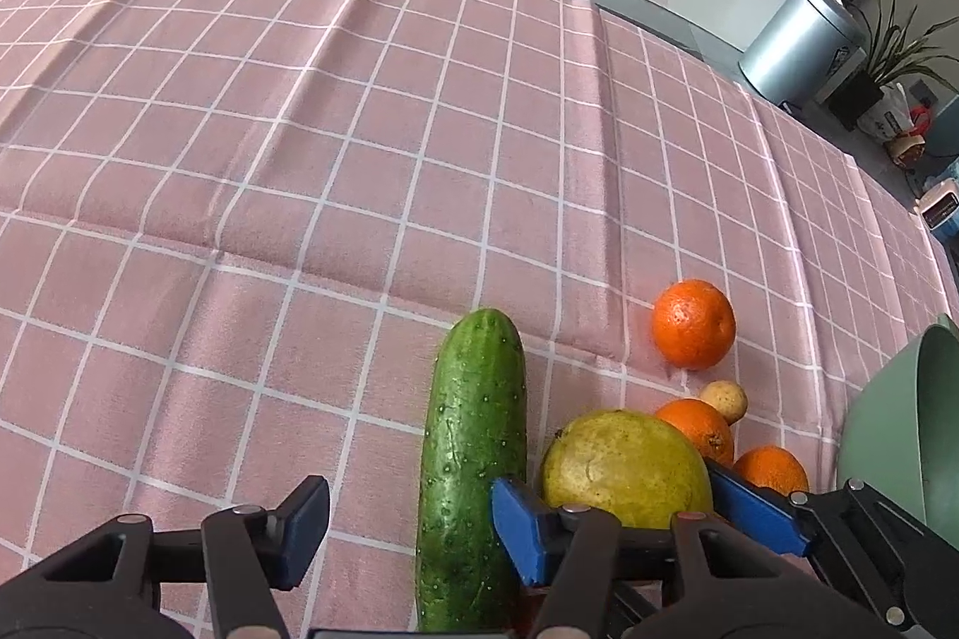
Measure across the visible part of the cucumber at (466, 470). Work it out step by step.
Actual size ≈ 3.6 cm
Edge pixels: (421, 468), (525, 473)
Size in pixels = √((525 − 421)² + (473 − 468)²) = 104 px
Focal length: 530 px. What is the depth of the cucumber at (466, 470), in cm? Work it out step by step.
Depth = focal length × actual size / size in pixels = 530 × 3.6 / 104 = 18.3 cm
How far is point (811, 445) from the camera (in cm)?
24.1
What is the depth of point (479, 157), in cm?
26.0
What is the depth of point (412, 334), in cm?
21.8
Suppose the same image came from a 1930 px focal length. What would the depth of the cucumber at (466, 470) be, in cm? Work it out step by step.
Depth = focal length × actual size / size in pixels = 1930 × 3.6 / 104 = 66.8 cm
